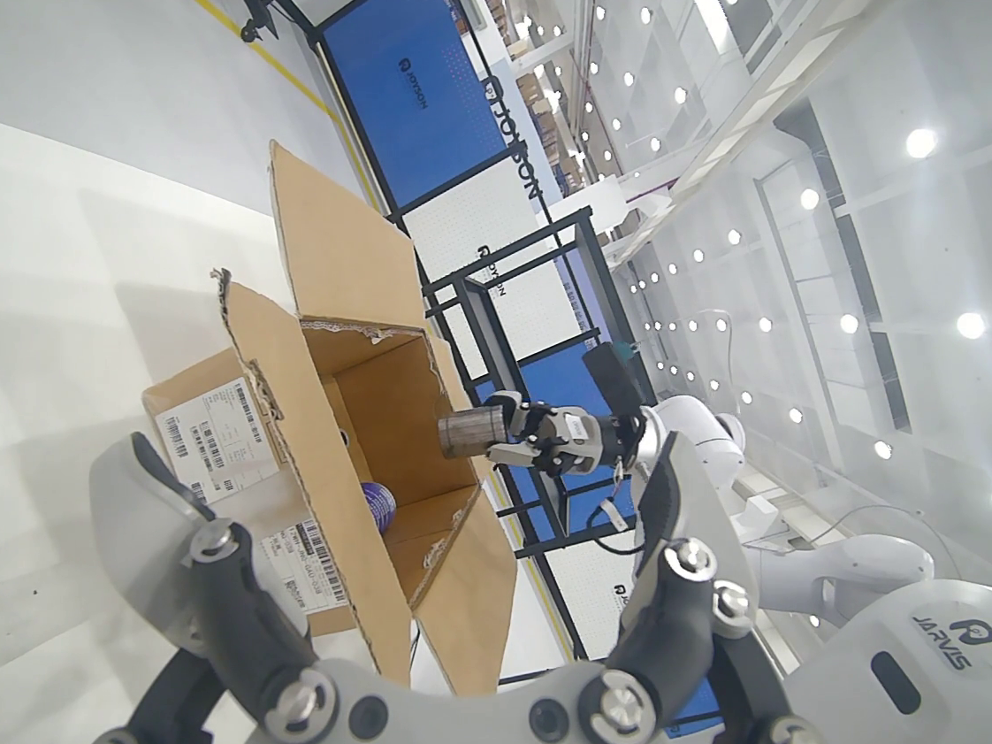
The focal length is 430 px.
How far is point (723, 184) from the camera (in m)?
4.773
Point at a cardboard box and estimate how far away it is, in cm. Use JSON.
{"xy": [365, 397], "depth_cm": 61.6}
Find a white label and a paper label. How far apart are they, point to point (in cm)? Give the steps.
White label: pixel (216, 442), depth ≈ 31.7 cm
Paper label: pixel (294, 553), depth ≈ 31.9 cm
Offset across the image ≈ 10.3 cm
Depth offset = 31.9 − 31.7 = 0.2 cm
Distance = √(offset across the image² + depth offset²) = √(10.3² + 0.2²) = 10.3 cm
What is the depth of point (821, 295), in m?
4.267
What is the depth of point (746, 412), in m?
5.790
